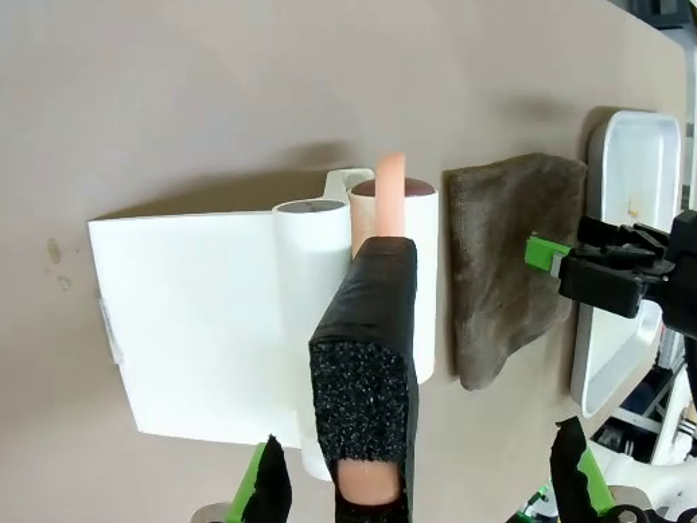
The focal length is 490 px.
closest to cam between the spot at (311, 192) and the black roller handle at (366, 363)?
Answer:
The black roller handle at (366, 363).
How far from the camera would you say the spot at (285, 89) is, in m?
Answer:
0.231 m.
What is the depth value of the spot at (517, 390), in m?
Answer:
0.439 m.
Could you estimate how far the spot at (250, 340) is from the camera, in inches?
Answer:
7.3 in.
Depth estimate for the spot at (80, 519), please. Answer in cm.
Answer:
19.9 cm.
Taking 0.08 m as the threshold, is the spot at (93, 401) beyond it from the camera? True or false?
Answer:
True.
